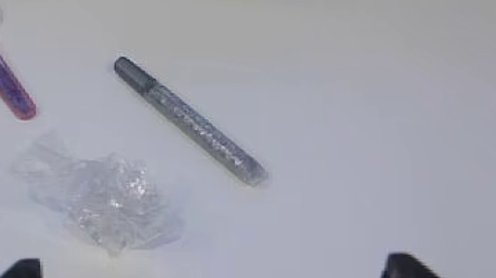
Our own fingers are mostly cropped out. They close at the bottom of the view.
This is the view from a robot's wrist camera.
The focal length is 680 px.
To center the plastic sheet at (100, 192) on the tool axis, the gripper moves 60 mm to the left and 124 mm down.
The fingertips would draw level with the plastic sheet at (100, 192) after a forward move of 251 mm.
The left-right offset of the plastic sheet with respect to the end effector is 60 mm to the left.
